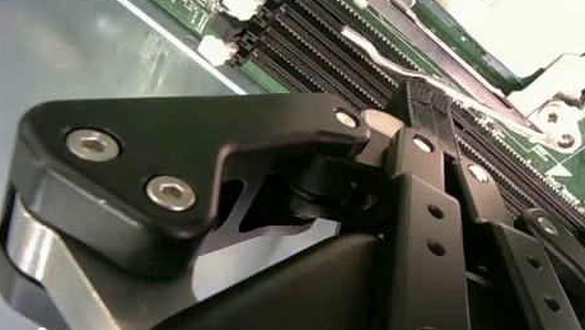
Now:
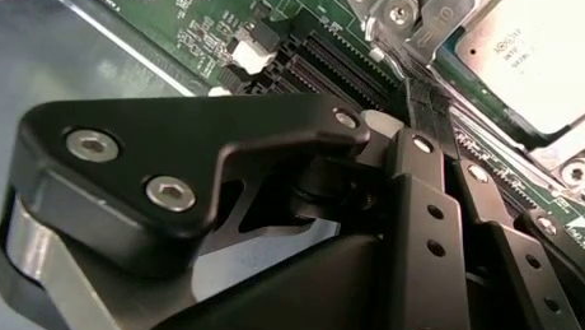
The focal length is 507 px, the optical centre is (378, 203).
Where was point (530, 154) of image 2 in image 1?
[508, 99]
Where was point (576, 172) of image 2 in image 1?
[552, 116]
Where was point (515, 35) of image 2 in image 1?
out of view
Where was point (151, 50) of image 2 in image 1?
[147, 4]
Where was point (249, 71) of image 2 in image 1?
[240, 18]
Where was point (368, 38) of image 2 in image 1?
out of view
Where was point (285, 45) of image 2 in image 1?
out of view
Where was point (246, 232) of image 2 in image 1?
on the gripper
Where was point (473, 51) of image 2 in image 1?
out of view
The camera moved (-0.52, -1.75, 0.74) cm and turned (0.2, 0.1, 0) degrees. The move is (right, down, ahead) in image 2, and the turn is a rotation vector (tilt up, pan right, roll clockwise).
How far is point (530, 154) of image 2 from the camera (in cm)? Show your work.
Same point in image 1: (508, 99)
Lens distortion: small
With the camera's turn undone = (508, 99) rotated by (-0.2, -0.1, 0) degrees = (507, 101)
Parallax in y = 101 - 154 = -53 px
Pixels from centre = 101 - 203 = -102 px
Depth = (focal length * move down - pixels from centre * move ahead) / parallax = (507 * (-1.75) - (-102) * 0.74) / (-53) = (-887.25 - (-75.48)) / (-53) = -811.77 / (-53) = 15.3 cm
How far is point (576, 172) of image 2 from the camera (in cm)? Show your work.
Same point in image 1: (552, 116)
Lens distortion: small
With the camera's turn undone = (552, 116) rotated by (-0.2, -0.1, 0) degrees = (551, 118)
Parallax in y = 118 - 172 = -54 px
Pixels from centre = 118 - 203 = -85 px
Depth = (focal length * move down - pixels from centre * move ahead) / parallax = (507 * (-1.75) - (-85) * 0.74) / (-54) = (-887.25 - (-62.9)) / (-54) = -824.35 / (-54) = 15.3 cm
